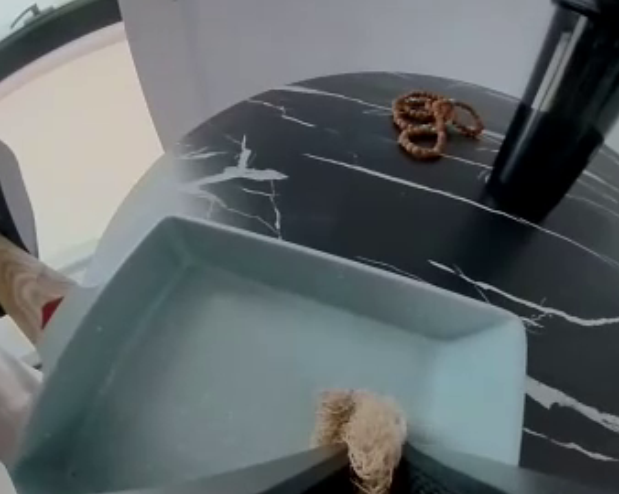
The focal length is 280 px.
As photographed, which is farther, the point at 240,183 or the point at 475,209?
the point at 240,183

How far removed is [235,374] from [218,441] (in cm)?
3.3

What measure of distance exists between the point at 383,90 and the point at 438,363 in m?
0.409

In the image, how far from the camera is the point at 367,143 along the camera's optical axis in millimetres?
279

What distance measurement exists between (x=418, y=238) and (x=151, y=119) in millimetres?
666

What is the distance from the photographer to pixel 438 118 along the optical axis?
289mm

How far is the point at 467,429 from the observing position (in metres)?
0.082

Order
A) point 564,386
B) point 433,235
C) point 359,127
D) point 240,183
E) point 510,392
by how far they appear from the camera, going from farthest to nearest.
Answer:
point 359,127, point 240,183, point 433,235, point 564,386, point 510,392

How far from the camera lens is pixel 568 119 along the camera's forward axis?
140 millimetres

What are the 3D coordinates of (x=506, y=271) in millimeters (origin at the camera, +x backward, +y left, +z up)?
(-161, -136, -12)

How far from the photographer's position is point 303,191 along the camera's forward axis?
0.747ft

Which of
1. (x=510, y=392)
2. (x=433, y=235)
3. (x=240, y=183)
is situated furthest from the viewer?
(x=240, y=183)

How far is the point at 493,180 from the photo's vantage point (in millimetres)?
220

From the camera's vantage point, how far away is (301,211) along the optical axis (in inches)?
8.33

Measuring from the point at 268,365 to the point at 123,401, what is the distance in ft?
0.263

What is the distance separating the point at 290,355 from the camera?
0.430 feet

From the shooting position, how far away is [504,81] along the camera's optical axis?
1.528ft

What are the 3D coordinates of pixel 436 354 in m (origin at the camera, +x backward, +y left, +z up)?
(-0.123, -0.064, -0.054)

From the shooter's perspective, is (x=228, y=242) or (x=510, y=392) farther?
(x=228, y=242)

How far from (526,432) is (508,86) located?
0.650 meters

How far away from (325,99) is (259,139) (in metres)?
0.132

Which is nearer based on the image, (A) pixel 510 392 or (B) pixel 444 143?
(A) pixel 510 392

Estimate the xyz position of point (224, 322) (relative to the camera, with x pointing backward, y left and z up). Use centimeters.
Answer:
(-14.7, 4.7, -3.9)
